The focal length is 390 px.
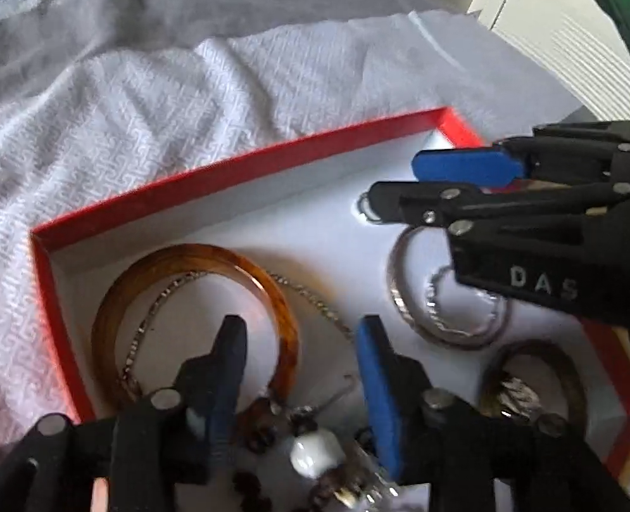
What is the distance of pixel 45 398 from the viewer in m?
0.108

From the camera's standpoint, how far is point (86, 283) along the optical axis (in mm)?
133

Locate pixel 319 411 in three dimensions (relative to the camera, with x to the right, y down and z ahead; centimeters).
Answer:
(0.2, 5.8, 13.8)

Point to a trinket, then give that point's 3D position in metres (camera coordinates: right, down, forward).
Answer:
[530, 381], at (0.106, 0.064, 0.165)

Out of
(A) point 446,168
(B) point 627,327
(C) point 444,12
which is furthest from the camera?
(C) point 444,12

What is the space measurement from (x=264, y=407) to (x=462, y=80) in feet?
0.912

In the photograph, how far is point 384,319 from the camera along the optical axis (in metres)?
0.163

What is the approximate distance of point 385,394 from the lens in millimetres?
86

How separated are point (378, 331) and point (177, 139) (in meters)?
0.133

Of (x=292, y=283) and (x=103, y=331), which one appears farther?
(x=292, y=283)

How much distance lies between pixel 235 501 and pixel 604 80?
1.119 metres

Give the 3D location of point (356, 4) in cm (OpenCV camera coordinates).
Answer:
(4.1, -23.9, 31.4)

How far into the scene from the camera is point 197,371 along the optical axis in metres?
0.091

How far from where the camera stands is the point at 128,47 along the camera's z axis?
0.655ft

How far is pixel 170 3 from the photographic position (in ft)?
0.838

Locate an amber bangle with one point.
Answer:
(155, 285)

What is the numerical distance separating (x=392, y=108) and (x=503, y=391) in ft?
0.572

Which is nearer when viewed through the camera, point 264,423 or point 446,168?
point 264,423

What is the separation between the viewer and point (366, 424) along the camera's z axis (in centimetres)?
13.8

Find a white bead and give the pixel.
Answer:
[314, 453]
